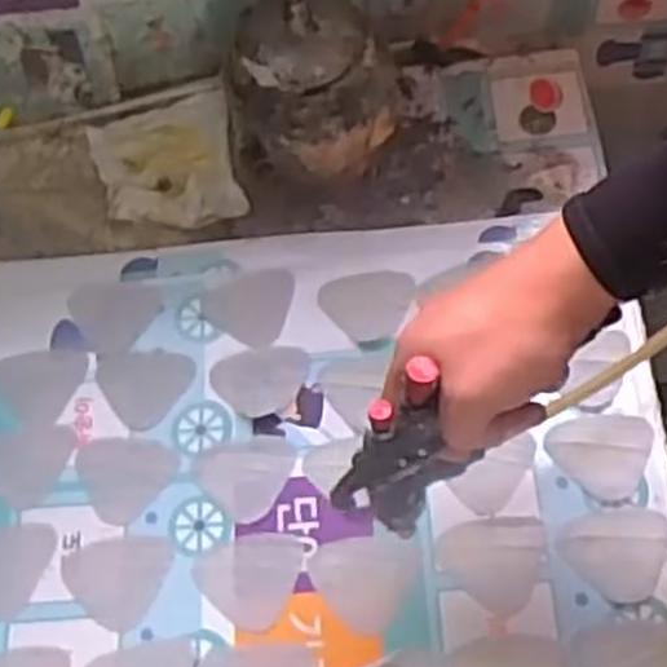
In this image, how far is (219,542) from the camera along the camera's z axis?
61.7 centimetres

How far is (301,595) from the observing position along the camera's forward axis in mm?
601

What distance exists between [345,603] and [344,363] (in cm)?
15.2

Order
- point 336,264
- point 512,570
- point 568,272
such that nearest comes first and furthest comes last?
1. point 568,272
2. point 512,570
3. point 336,264

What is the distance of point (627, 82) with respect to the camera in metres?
0.812

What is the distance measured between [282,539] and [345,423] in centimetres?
8.3

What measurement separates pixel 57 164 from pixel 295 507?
0.321 metres

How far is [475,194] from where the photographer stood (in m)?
0.709

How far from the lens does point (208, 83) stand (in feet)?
2.481

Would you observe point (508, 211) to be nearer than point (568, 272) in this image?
No

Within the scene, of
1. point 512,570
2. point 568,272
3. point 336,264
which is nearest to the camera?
point 568,272

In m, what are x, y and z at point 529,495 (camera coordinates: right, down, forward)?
(0.119, 0.099, 0.611)

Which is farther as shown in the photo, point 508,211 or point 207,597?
point 508,211

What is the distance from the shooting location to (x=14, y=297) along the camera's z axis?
703 millimetres

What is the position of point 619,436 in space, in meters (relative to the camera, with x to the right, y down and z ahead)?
(0.177, 0.063, 0.617)

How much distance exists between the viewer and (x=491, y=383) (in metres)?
0.437

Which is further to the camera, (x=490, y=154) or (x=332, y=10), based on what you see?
(x=490, y=154)

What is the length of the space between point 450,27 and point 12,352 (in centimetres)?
39.2

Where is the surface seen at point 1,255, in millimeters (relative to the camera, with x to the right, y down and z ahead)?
(-236, -56, 721)

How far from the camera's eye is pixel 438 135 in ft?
2.396

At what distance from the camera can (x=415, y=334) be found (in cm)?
47.5

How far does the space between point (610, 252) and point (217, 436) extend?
31.4 centimetres

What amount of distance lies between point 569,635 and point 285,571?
0.169 metres
